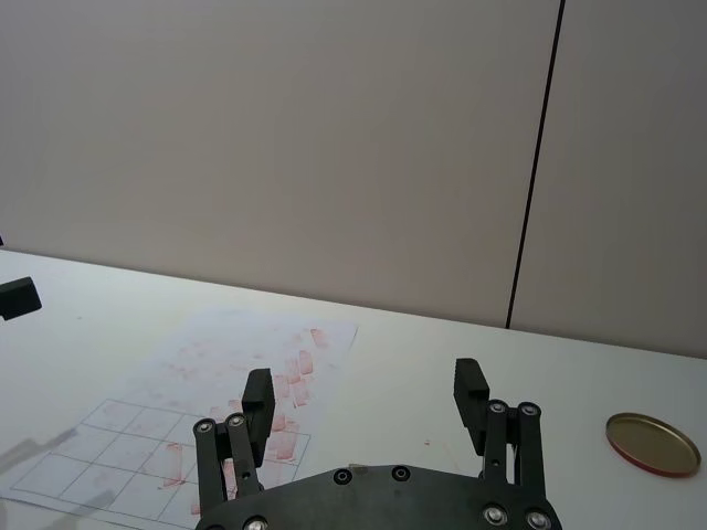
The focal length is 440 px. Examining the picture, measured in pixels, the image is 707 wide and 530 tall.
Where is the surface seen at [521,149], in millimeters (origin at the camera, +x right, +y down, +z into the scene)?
(181, -123, 459)

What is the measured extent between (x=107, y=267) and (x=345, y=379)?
450 millimetres

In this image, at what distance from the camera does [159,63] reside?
536mm

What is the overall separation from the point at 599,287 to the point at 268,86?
1.463 ft

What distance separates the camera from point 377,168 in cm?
51.1

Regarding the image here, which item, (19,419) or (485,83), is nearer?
(19,419)

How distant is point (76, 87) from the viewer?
579mm

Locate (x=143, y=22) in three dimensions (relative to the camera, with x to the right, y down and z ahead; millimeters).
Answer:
(-250, -293, 519)

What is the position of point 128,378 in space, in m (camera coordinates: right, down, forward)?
(-0.223, 0.113, 0.434)

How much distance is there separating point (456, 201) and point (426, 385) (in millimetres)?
210

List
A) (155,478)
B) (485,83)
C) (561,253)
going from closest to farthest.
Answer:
(155,478) < (485,83) < (561,253)

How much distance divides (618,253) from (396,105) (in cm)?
29.1

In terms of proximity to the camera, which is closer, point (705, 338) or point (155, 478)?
point (155, 478)

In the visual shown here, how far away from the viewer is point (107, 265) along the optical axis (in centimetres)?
67.6

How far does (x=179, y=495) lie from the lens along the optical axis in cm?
31.3

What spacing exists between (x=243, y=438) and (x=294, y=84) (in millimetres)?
454

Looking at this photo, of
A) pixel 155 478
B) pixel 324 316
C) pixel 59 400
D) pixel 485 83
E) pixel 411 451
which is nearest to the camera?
pixel 155 478

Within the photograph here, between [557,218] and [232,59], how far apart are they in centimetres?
41.4

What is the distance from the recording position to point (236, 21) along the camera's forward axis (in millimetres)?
492

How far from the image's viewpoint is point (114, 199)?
2.076 ft

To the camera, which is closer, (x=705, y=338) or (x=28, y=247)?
(x=705, y=338)

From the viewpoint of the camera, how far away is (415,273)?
54.7 cm

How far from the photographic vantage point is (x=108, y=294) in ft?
1.931
